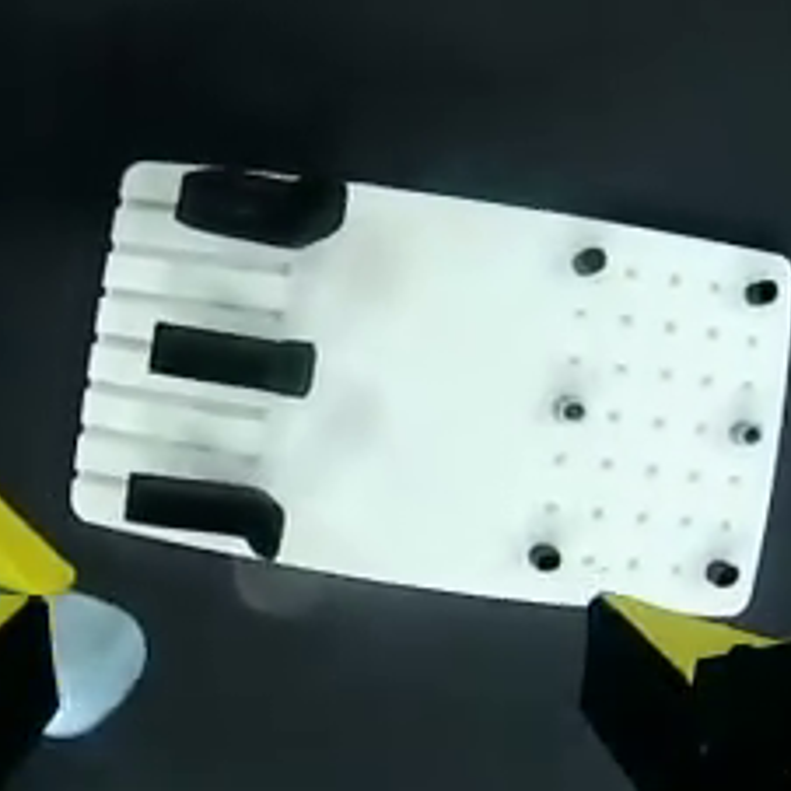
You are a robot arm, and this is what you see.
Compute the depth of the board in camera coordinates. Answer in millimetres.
about 288 mm
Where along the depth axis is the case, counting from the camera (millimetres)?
about 150 mm
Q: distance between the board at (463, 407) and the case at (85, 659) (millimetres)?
about 179 mm
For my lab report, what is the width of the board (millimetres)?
about 156 mm
